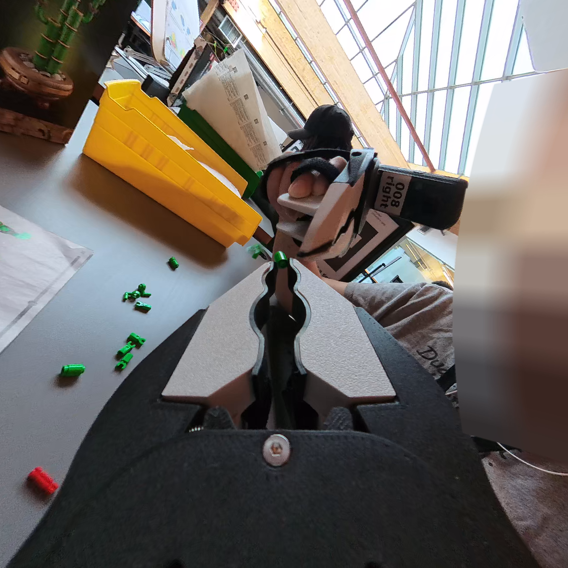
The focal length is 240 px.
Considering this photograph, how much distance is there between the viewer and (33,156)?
0.892ft

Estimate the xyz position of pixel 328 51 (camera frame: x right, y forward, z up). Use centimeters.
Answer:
(91.0, 483.8, 471.8)

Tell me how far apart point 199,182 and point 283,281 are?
22.0 centimetres

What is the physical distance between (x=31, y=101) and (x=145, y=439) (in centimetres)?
39.8

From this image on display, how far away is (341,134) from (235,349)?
900 millimetres

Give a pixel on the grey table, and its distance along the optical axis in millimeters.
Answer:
[123, 233], 298 millimeters

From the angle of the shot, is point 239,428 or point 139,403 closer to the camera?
point 139,403

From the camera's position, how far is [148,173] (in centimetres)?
37.7

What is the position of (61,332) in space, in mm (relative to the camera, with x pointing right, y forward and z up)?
(-165, 176, -36)

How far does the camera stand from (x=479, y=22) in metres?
4.133

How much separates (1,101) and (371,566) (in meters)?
0.432

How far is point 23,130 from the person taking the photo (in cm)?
27.5

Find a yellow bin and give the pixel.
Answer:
[172, 172]

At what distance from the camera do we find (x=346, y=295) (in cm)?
49.2

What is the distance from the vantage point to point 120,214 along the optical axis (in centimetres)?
31.8

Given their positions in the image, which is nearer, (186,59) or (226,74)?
(226,74)

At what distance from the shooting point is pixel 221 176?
55.8 cm

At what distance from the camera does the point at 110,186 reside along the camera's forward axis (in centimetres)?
34.4

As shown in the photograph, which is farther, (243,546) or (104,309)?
(104,309)

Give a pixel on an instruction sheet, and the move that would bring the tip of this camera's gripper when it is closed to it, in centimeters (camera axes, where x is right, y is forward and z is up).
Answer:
(27,270), offset (-20.1, 3.5, -0.4)
